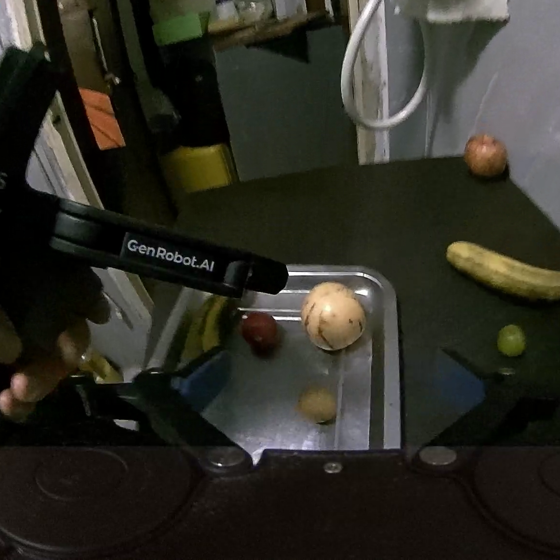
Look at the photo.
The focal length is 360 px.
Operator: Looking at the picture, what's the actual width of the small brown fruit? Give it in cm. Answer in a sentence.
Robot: The width of the small brown fruit is 2.7 cm.
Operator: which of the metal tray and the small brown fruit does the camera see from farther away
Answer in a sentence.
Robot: Comparing the metal tray with the small brown fruit, the object at greater depth is the metal tray.
